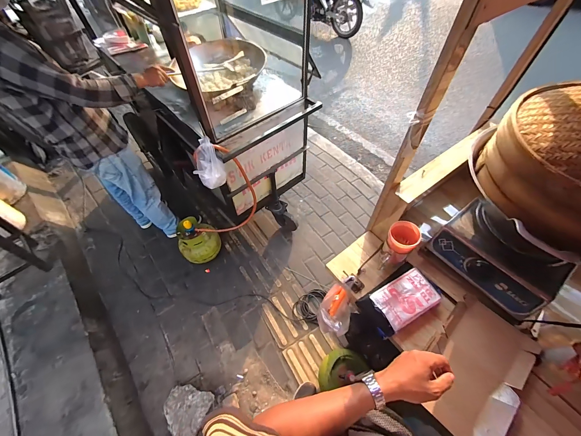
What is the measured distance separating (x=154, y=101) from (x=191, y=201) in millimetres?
732

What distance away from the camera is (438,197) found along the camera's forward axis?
0.90 meters

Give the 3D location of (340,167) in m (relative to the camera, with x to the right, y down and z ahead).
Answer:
(0.423, -0.423, 2.067)

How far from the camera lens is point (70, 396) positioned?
1059mm

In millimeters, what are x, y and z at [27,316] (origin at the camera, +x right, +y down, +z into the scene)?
(-1304, 487, 1216)

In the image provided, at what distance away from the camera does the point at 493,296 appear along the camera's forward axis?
622 millimetres

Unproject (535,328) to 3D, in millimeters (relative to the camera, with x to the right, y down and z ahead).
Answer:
(621, 280, 620)

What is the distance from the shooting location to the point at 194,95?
2.835 feet

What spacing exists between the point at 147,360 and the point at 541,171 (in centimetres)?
168.2

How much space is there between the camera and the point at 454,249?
67.0 centimetres

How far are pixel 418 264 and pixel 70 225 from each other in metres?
2.15

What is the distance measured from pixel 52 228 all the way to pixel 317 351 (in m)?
1.78

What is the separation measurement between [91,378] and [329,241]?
1413 millimetres

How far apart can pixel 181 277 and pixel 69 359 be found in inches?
23.99

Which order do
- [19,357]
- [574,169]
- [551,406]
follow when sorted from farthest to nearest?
[19,357], [551,406], [574,169]

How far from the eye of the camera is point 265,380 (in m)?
1.27

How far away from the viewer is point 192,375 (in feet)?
4.18

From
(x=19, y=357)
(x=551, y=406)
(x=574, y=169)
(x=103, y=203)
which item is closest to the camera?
(x=574, y=169)

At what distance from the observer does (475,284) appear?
0.65 meters

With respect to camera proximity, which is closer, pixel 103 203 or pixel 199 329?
pixel 199 329

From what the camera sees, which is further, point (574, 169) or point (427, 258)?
point (427, 258)

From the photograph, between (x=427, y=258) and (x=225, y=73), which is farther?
(x=225, y=73)

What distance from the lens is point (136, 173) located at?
1.28 meters
